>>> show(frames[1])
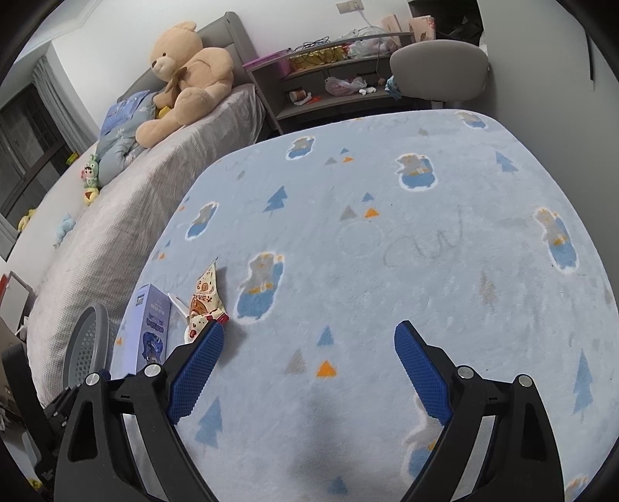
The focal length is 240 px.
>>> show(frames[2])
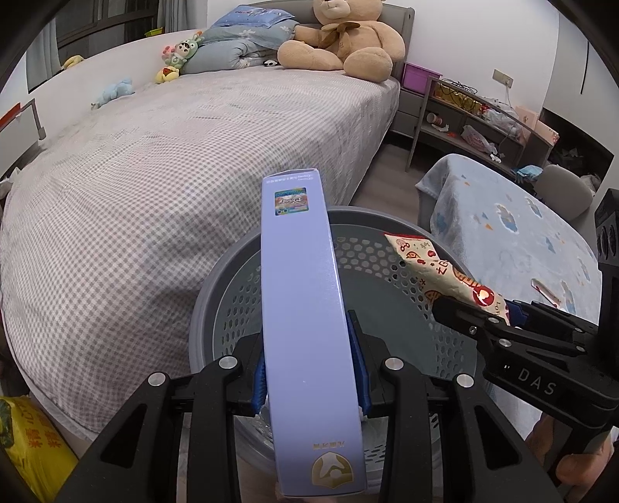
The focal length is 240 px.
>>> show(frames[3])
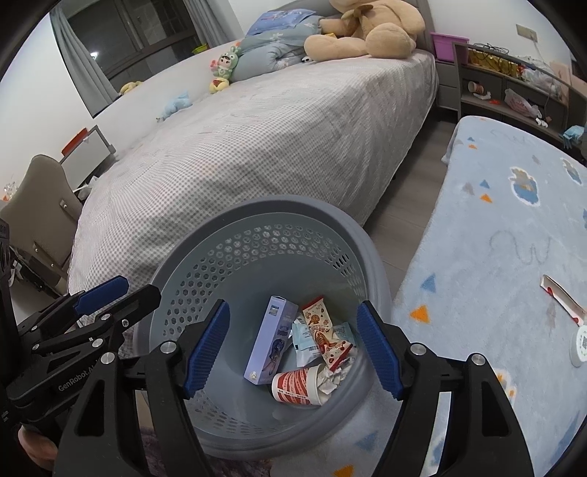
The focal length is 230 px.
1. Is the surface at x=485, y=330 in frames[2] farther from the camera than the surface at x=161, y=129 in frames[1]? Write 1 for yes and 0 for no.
0
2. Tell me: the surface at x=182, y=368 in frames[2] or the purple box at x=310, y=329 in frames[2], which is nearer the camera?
purple box at x=310, y=329 in frames[2]
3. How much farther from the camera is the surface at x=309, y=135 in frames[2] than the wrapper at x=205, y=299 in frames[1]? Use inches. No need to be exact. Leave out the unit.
4
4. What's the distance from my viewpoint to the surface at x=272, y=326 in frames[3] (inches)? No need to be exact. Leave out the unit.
13
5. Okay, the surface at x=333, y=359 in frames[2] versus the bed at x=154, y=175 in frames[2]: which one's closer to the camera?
surface at x=333, y=359 in frames[2]
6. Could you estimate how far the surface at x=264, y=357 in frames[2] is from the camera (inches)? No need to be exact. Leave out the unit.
3
